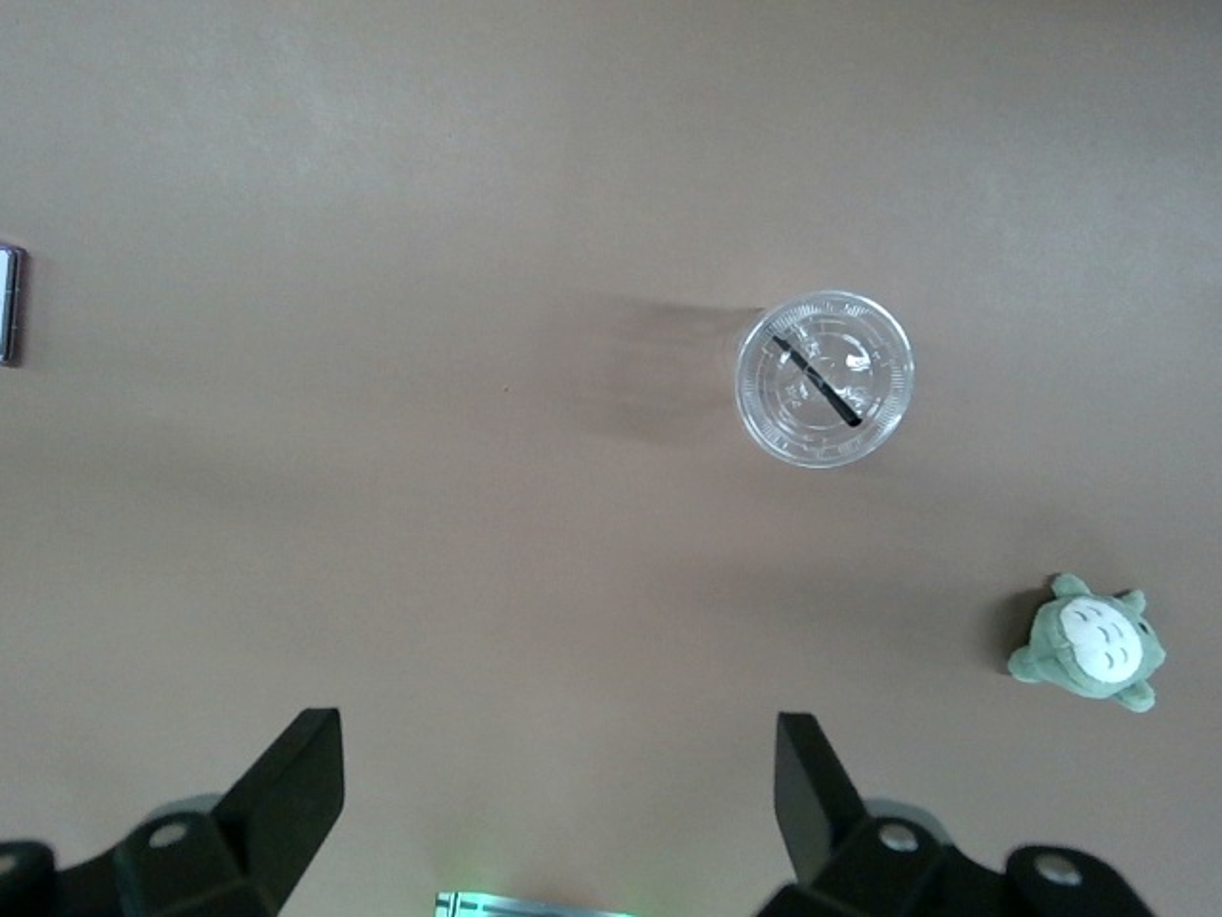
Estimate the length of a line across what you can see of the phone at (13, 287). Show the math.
Real size ≈ 8.8 cm
Edge pixels: (13, 245), (13, 365)
Size in the image = 365 - 245 = 120 px
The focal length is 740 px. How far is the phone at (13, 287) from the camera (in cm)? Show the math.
Depth = focal length × real size / size in the image = 740 × 8.8 / 120 = 54.3 cm
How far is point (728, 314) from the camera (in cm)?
53.5
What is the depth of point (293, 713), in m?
0.62
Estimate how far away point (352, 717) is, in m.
0.62
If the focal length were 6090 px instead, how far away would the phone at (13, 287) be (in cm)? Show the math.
Depth = focal length × real size / size in the image = 6090 × 8.8 / 120 = 446.6 cm
